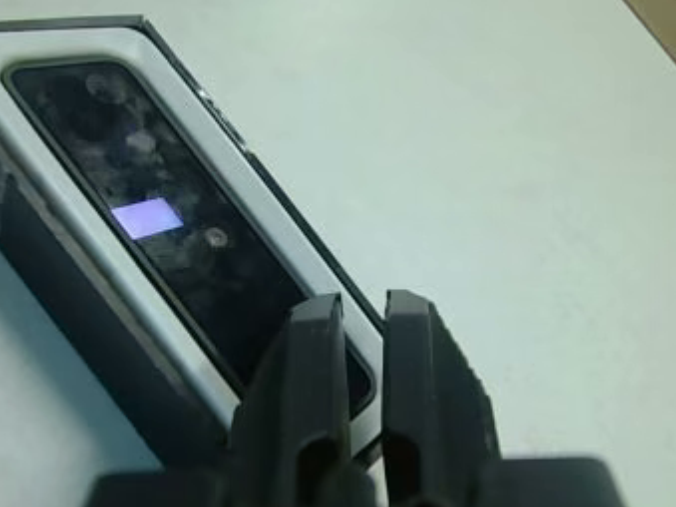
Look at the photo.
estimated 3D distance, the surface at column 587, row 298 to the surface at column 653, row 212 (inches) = 5
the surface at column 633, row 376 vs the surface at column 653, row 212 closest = surface at column 633, row 376
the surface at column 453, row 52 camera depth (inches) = 11
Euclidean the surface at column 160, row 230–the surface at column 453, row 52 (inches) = 8
